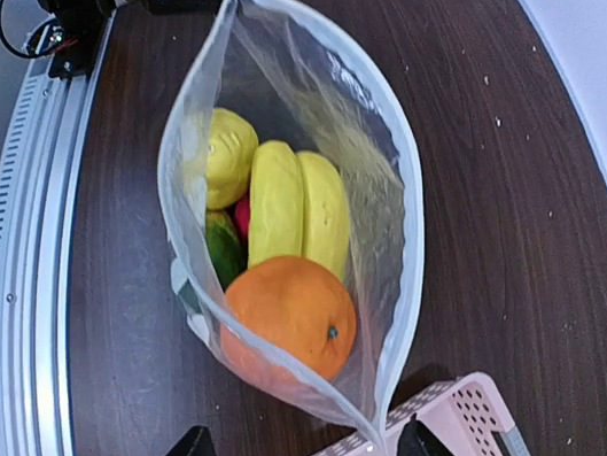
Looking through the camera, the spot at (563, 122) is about 48.1 cm away.
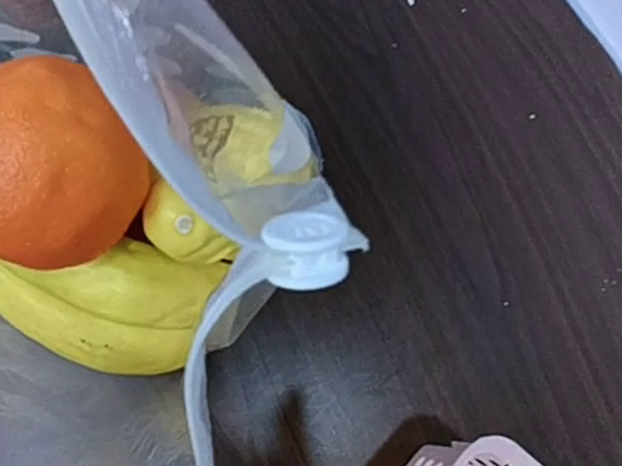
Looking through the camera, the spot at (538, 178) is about 35.0 cm away.
